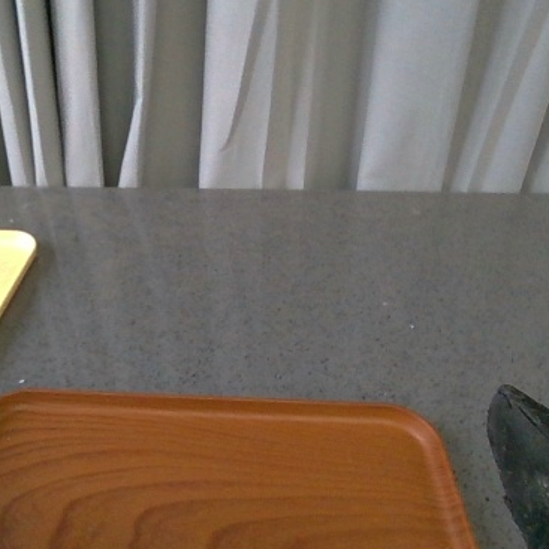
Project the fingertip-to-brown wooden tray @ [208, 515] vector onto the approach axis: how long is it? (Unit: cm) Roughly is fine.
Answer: 15
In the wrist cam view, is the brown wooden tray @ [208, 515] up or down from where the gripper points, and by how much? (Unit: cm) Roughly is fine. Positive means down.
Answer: +23
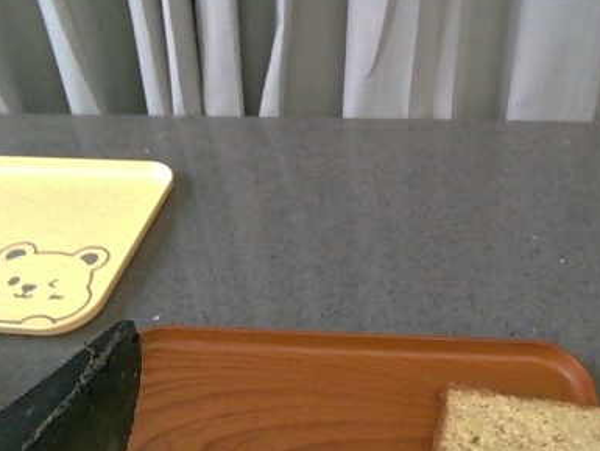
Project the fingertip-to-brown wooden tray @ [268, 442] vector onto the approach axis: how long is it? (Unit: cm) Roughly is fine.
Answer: 16
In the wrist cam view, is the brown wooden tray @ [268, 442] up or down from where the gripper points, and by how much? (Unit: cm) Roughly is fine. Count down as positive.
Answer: +23
